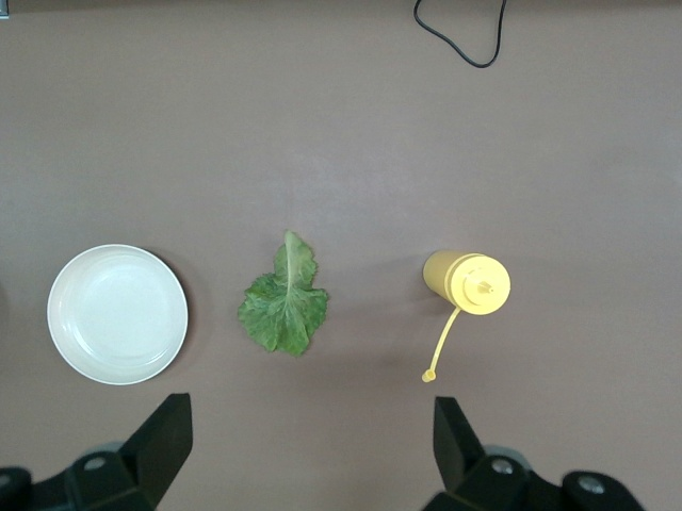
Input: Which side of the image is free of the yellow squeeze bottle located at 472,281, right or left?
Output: Left
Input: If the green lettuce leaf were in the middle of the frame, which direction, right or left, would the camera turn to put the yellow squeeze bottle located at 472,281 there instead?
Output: Right
